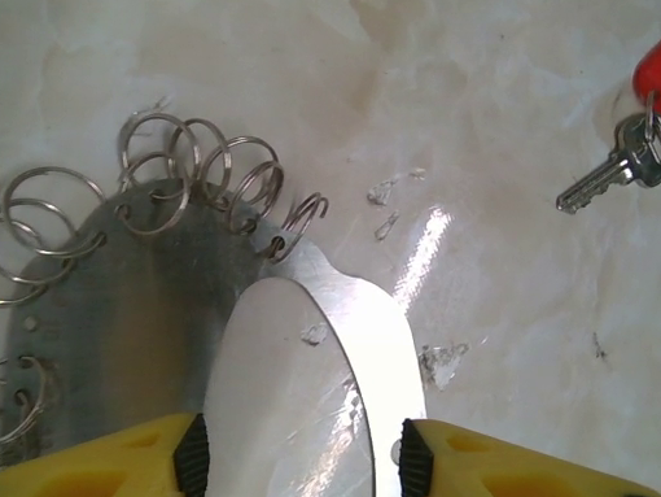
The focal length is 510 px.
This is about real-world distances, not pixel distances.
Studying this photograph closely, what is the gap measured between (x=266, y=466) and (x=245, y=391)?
0.075 feet

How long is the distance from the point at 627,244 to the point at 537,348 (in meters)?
0.05

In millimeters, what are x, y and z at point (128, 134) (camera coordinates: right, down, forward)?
(-56, -32, 138)

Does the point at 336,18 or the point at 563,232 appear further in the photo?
the point at 563,232

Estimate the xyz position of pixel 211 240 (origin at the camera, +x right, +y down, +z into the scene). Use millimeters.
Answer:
(-34, -2, 144)

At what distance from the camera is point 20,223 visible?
129 millimetres

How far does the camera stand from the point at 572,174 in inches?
7.04

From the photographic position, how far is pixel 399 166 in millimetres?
161

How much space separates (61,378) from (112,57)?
8.8 centimetres

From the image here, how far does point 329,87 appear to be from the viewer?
0.15 meters

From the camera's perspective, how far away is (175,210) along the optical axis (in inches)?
5.54

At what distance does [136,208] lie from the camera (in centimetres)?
13.8

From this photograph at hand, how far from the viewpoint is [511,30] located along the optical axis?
174 millimetres

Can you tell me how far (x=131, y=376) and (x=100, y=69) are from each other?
0.278 ft

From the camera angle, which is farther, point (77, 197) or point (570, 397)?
point (570, 397)

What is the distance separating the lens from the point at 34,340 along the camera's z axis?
12.9cm

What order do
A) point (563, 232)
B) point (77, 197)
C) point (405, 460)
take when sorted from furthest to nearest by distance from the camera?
point (563, 232), point (77, 197), point (405, 460)

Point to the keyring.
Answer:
[143, 305]
